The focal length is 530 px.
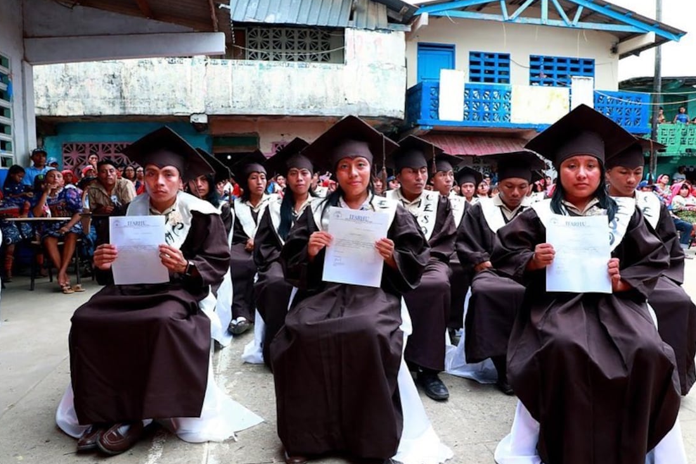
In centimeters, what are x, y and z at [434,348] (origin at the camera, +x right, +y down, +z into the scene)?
(63, 85, 389)

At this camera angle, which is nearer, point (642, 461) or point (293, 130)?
point (642, 461)

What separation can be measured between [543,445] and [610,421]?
340 mm

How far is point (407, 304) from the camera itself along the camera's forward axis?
3.94 meters

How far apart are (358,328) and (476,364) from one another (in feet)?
6.18

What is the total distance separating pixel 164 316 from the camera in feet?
9.63

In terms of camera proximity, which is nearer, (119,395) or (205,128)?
(119,395)

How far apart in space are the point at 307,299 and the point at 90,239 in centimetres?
641

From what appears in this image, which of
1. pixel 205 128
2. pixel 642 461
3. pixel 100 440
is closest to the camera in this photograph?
pixel 642 461

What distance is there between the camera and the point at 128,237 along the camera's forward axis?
3046 mm

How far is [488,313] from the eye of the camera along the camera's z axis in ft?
13.1

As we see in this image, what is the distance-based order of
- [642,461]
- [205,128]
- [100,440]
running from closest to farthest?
[642,461], [100,440], [205,128]

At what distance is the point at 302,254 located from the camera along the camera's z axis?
3.11 m

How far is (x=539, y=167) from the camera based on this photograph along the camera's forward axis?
468 centimetres

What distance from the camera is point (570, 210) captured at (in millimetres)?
2928

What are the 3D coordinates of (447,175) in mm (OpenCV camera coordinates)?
(1037, -597, 5584)

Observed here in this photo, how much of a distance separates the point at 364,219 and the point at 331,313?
21.7 inches

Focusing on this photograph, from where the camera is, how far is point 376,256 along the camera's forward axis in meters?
2.98

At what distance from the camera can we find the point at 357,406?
111 inches

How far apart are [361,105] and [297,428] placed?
38.6 feet

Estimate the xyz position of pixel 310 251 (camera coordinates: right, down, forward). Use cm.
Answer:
(-21, 11, 302)

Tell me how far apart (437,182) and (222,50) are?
4373 mm
